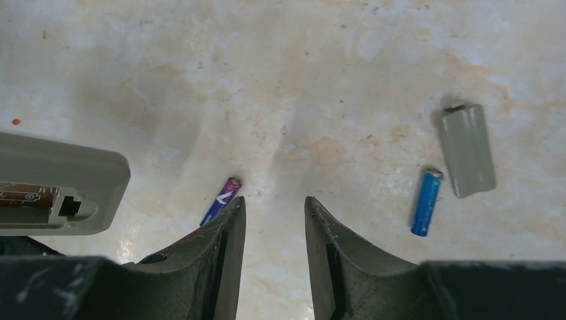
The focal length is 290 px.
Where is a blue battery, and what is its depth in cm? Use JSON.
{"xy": [433, 177], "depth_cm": 17.3}
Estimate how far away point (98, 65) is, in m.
0.196
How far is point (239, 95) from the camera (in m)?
0.187
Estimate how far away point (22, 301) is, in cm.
3.1
